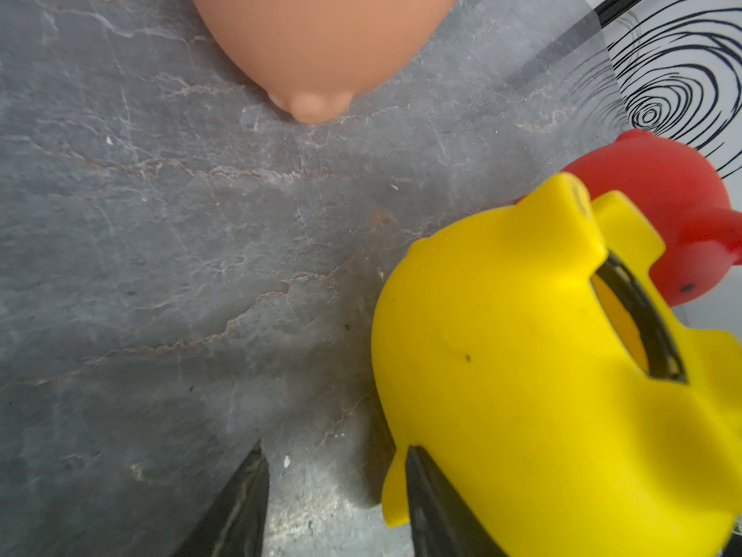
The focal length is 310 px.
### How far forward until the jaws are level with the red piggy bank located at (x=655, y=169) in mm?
135 millimeters.

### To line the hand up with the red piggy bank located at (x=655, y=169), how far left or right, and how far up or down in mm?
Move the gripper 194 millimeters to the right and 60 millimeters up.

